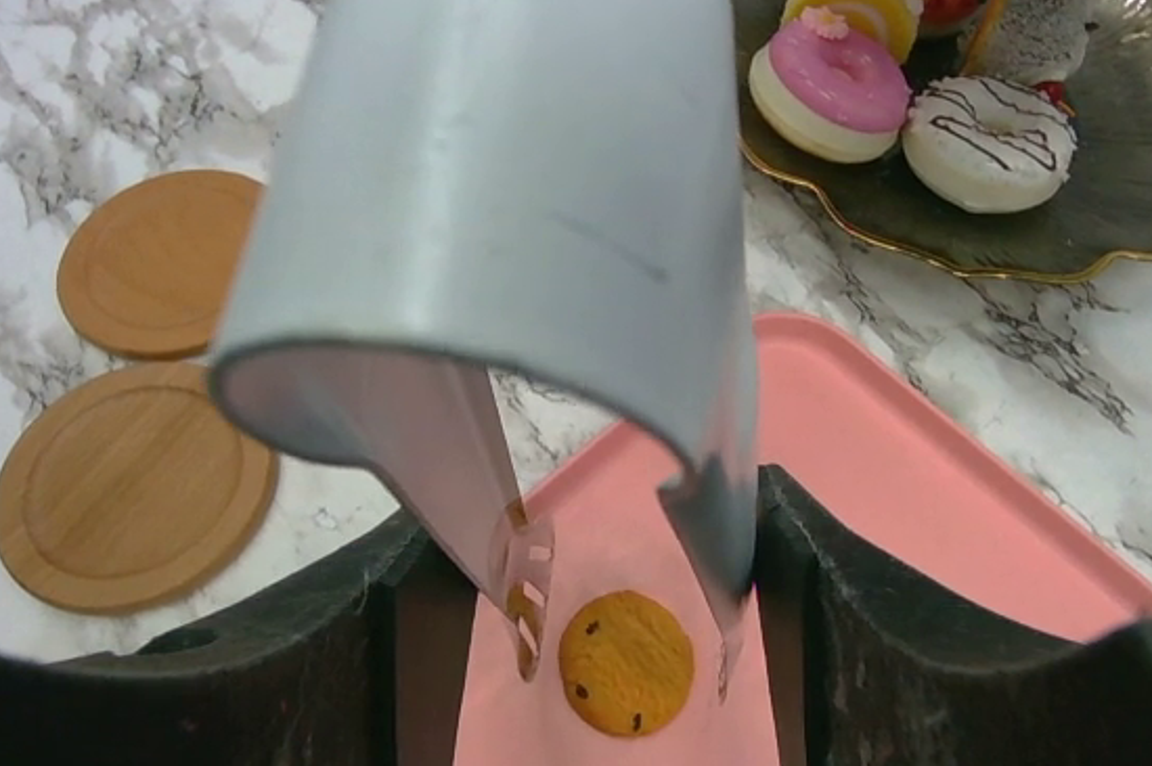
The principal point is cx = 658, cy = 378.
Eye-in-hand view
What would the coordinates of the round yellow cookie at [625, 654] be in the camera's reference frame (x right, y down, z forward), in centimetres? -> -1.0, 8.6, 25.6
